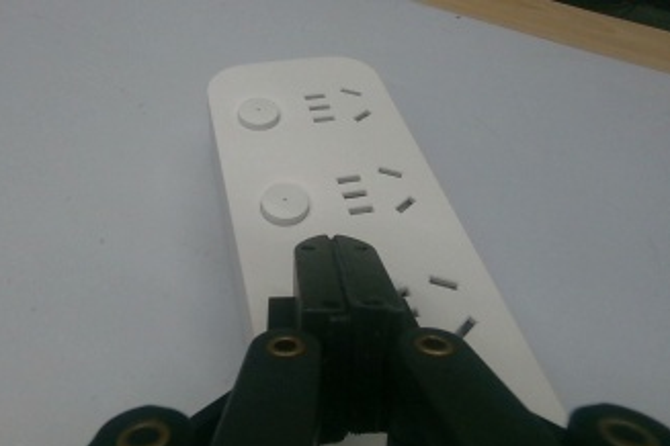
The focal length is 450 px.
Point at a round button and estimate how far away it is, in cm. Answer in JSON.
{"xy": [283, 199], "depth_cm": 13.2}
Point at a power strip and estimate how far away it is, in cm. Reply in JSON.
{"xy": [322, 164], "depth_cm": 14.3}
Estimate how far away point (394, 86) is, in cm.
22.0
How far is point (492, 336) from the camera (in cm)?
11.1
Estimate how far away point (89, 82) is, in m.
0.210
